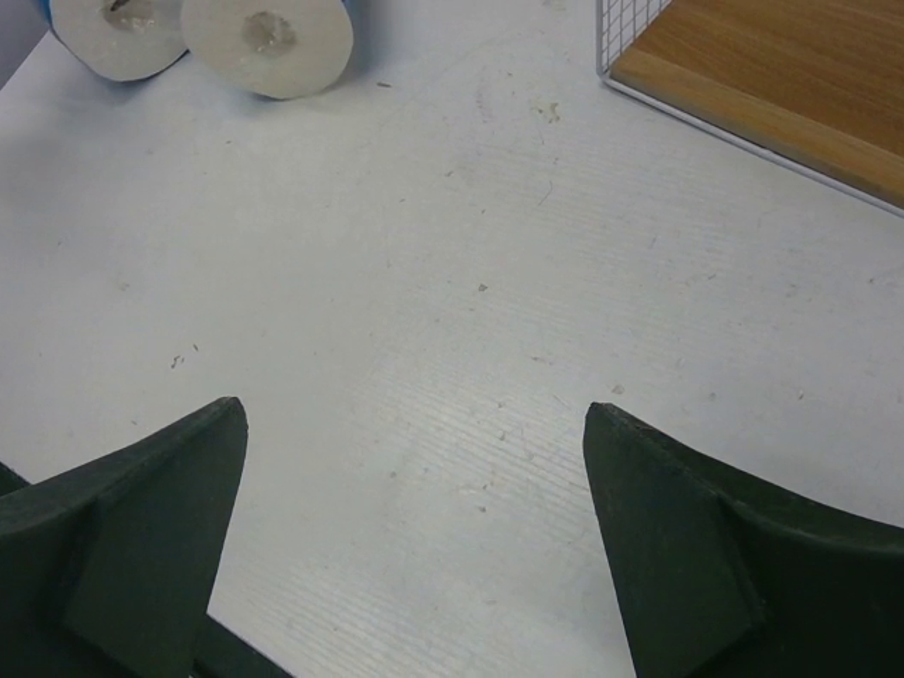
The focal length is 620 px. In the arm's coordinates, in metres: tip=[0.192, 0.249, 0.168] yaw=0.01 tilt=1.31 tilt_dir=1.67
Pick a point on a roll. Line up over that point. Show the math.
Roll: pixel (274, 43)
Going straight down, the gripper lands at: (519, 511)
Offset right in the picture ≈ -0.137 m
Offset up in the picture ≈ 0.301 m
Picture right, in the arm's axes = (cos(yaw), sin(yaw)) = (cos(0.01), sin(0.01)) = (1.000, 0.010)
Picture up, in the arm's axes = (-sin(yaw), cos(yaw)) = (-0.010, 1.000)
Move = offset right · picture right + offset up · picture up = -0.137 · (1.000, 0.010) + 0.301 · (-0.010, 1.000) = (-0.140, 0.300) m
New position = tip + move = (0.192, 0.249) + (-0.140, 0.300) = (0.052, 0.549) m
Distance to move = √((-0.140)² + 0.300²) = 0.331 m
Lined up before the move (within 0.02 m)? 0.331 ≥ 0.02, so no
